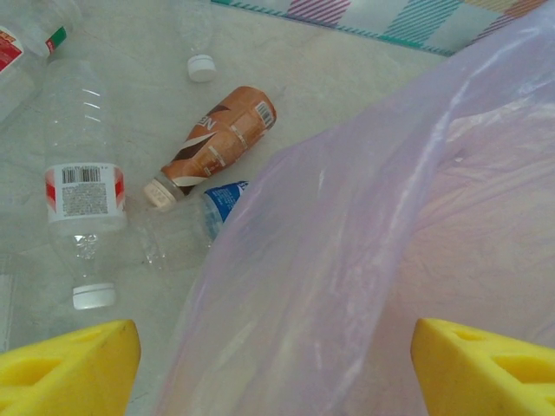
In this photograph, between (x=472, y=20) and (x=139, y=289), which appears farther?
(x=472, y=20)

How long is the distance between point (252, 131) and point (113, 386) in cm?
30.7

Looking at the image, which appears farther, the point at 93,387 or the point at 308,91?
the point at 308,91

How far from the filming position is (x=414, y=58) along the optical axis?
0.570 meters

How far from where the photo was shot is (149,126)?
1.244 feet

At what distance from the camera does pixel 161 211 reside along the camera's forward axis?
35.7cm

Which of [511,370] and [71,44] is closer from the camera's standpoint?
[511,370]

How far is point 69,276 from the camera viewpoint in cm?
31.2

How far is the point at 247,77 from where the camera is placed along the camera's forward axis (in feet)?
1.455

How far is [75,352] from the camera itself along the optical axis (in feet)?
0.231

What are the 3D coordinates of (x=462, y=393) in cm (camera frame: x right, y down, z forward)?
(4.0, 3.8, 7.0)

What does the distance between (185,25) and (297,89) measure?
0.544 ft

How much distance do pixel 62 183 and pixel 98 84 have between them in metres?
0.152

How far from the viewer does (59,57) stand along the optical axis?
367 millimetres

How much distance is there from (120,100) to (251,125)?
0.498 ft

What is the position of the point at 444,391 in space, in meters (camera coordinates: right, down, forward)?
(0.039, 0.042, 0.077)

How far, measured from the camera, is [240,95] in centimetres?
36.1
